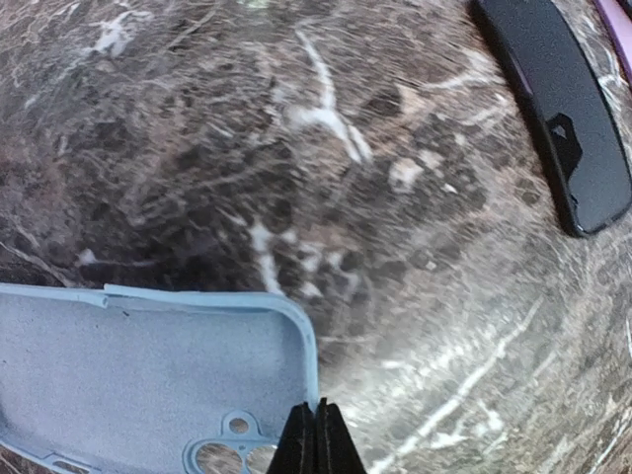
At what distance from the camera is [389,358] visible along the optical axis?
137mm

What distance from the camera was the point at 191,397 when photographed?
109 millimetres

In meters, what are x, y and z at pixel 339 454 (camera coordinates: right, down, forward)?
(0.007, 0.047, 0.064)

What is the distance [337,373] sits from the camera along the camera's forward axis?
0.443 ft

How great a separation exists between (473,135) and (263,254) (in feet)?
0.368

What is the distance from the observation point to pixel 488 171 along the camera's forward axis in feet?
0.473

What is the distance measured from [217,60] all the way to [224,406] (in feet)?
0.469

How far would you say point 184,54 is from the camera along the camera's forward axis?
134 mm

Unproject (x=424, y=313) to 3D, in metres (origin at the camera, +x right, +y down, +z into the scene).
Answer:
(0.050, 0.033, 0.139)

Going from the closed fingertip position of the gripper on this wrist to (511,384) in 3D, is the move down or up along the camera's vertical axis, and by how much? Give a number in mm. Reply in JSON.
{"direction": "down", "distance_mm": 21}

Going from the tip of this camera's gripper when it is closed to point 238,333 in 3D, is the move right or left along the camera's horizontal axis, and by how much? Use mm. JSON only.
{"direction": "left", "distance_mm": 25}

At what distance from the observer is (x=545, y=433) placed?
0.472 ft

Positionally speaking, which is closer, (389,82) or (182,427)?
(182,427)

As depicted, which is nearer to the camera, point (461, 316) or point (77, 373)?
point (77, 373)

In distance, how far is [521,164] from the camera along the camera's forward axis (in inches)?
5.75

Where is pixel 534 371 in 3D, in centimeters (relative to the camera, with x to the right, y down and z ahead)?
(12.1, 7.1, 14.4)

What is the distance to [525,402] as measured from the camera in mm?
143

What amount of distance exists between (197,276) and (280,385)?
5.5 cm

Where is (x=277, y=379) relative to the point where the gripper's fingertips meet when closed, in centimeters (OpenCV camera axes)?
(-1.2, -0.8, 1.2)

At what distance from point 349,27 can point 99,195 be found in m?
0.139

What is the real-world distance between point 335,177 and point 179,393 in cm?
10.4

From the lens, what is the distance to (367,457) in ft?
0.442

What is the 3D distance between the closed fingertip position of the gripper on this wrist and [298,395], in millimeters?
12

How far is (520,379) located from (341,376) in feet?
0.324

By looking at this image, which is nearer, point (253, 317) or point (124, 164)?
point (253, 317)
